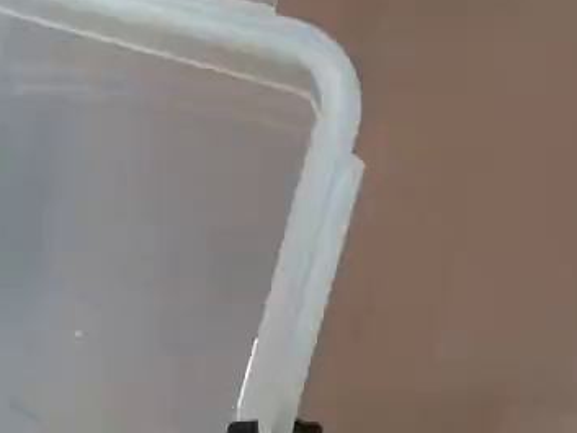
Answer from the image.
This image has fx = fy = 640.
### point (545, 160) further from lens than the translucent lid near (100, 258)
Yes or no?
yes

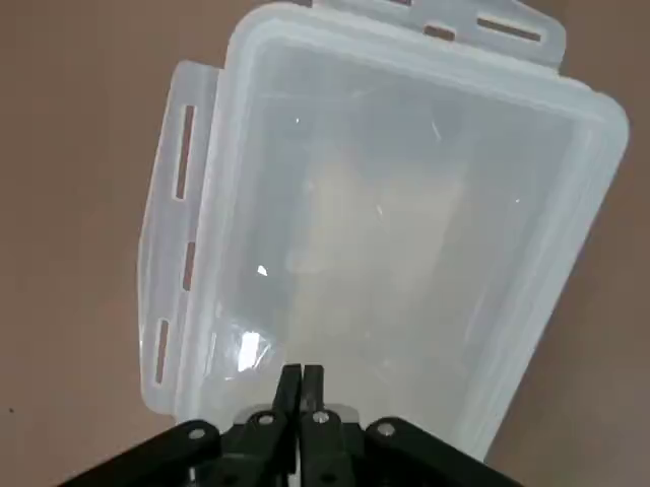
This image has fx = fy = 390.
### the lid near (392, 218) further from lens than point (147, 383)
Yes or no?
no

